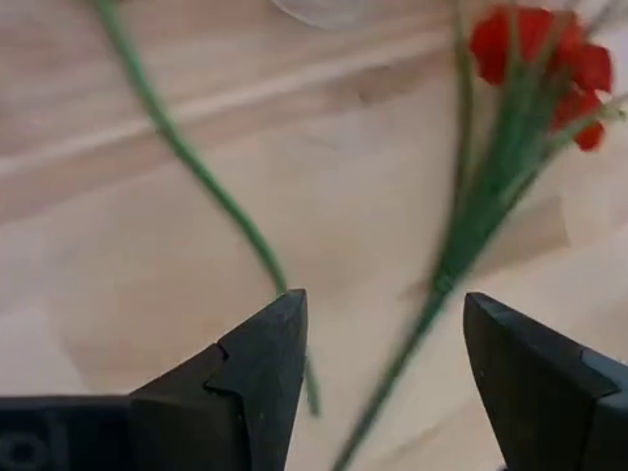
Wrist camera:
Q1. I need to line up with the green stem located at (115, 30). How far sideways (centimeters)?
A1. left by 9.5

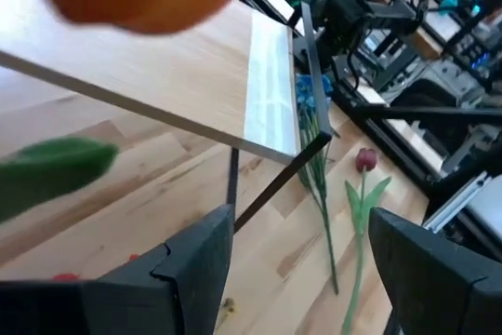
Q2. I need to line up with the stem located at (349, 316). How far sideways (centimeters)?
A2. right by 7.4

